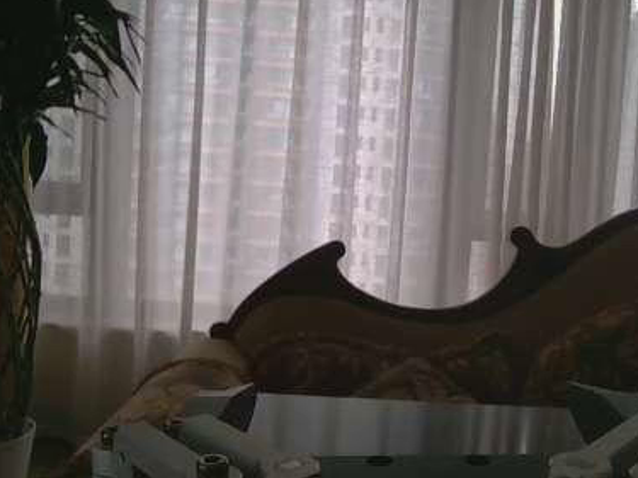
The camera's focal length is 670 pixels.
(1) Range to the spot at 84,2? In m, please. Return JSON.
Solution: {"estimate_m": 1.82}
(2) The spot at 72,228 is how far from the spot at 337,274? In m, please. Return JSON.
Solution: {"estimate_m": 1.17}
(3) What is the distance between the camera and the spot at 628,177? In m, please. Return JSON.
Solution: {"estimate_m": 2.54}
